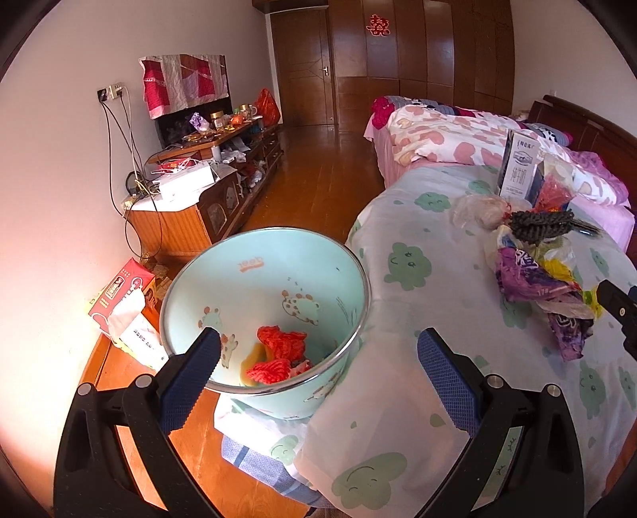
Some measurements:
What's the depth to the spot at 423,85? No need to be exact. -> Around 2.41 meters.
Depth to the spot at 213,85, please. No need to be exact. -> Around 1.27 meters.
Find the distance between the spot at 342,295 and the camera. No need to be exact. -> Around 0.31 meters.
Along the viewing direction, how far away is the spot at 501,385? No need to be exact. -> Around 0.06 meters.
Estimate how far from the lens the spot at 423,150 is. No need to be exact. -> Around 0.82 meters.
